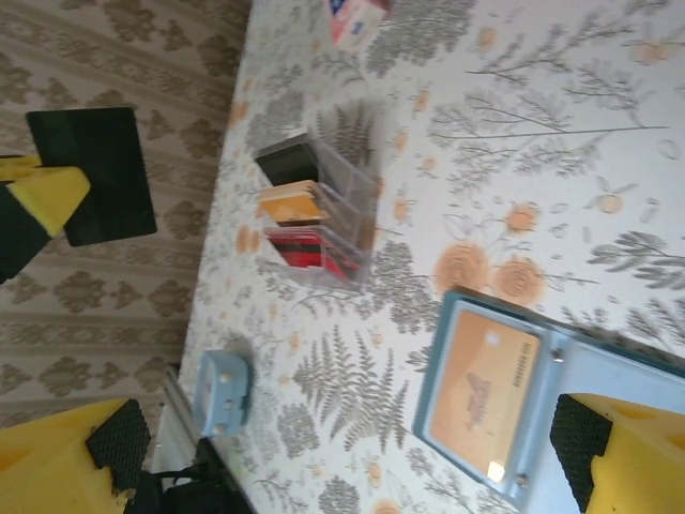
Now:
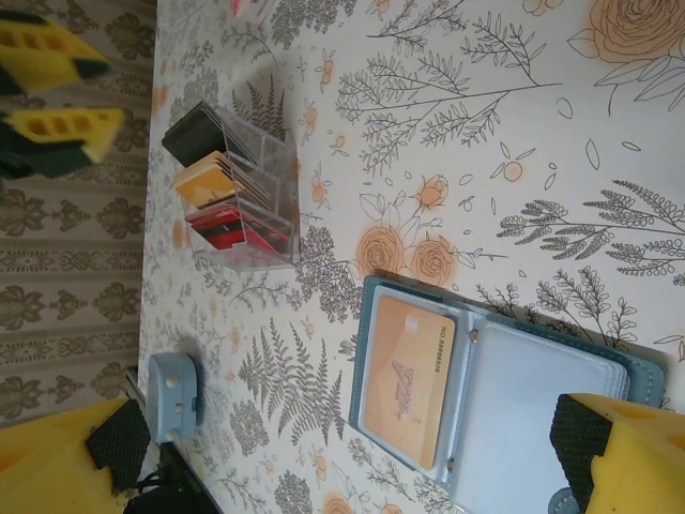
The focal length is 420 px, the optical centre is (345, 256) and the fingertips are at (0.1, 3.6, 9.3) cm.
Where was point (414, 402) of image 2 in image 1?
[488, 414]
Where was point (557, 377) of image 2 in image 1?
[647, 399]
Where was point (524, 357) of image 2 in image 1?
[613, 377]
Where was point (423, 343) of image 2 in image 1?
[503, 358]
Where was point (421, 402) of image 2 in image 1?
[496, 415]
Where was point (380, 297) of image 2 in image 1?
[460, 311]
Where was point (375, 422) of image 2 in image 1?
[442, 432]
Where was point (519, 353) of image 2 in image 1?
[607, 374]
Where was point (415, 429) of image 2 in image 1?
[487, 442]
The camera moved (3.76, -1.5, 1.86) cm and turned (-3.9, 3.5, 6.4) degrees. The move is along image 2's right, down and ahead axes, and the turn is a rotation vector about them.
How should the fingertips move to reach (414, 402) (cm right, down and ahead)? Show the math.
Match in image 1: (488, 414)
Lens distortion: small
Without the rotation = (488, 414) rotated by (3.9, -3.5, -6.4) degrees = (472, 365)
Disparity in x = 472 - 414 = 58 px
Pixels from centre = 472 - 345 = 127 px
Depth = (focal length * move right - pixels from centre * move ahead) / disparity = (420 * 3.76 - 127 * 1.86) / 58 = (1579.2 - 236.22) / 58 = 1342.98 / 58 = 23.2 cm
Right of the camera = (x - centre x) * depth / focal length = (414 - 345) * 23.2 / 420 = 3.8 cm
Down from the camera = (y - centre y) * depth / focal length = (402 - 256) * 23.2 / 420 = 8.1 cm
Offset = (right, down, depth) - fingertips = (3.8, 8.1, 23.2) - (0.1, 3.6, 9.3) = (3.7, 4.5, 13.9) cm
Between the fingers? no
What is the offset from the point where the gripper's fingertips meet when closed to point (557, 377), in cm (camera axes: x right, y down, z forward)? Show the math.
Match in image 1: (647, 399)
Lens distortion: small
Without the rotation = (647, 399) rotated by (3.9, -3.5, -6.4) degrees = (616, 332)
Disparity in x = 616 - 557 = 59 px
Pixels from centre = 616 - 345 = 271 px
Depth = (focal length * move right - pixels from centre * move ahead) / disparity = (420 * 3.76 - 271 * 1.86) / 59 = (1579.2 - 504.06) / 59 = 1075.14 / 59 = 18.2 cm
Right of the camera = (x - centre x) * depth / focal length = (557 - 345) * 18.2 / 420 = 9.2 cm
Down from the camera = (y - centre y) * depth / focal length = (377 - 256) * 18.2 / 420 = 5.2 cm
Offset = (right, down, depth) - fingertips = (9.2, 5.2, 18.2) - (0.1, 3.6, 9.3) = (9.1, 1.6, 8.9) cm
Between the fingers? no
